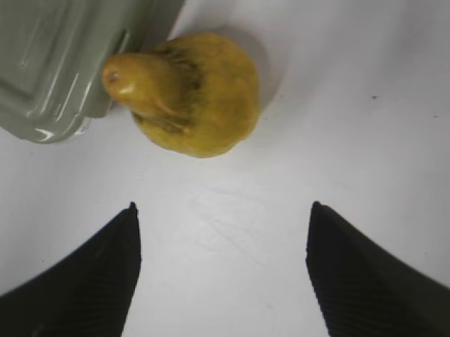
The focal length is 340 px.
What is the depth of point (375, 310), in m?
0.07
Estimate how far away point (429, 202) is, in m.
0.21
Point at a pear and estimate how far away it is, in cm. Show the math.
Pixel: (197, 91)
Edges: (169, 41), (203, 157)
Span in pixels = sqrt((203 - 169)**2 + (157 - 41)**2) = 121 px
Physical span ~ 6.3 cm
Distance = focal length * physical span / span in pixels = 340 * 6.3 / 121 = 17.7 cm
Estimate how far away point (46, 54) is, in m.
0.19
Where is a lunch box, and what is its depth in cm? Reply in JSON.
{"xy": [63, 63], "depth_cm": 18.3}
